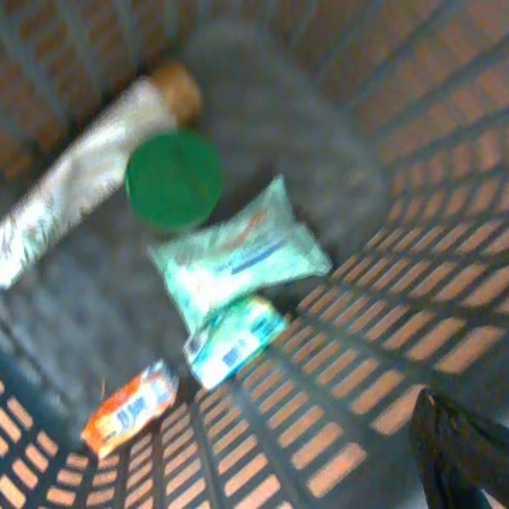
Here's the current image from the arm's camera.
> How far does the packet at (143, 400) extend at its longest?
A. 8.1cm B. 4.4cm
A
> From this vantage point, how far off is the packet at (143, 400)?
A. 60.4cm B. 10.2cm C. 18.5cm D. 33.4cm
D
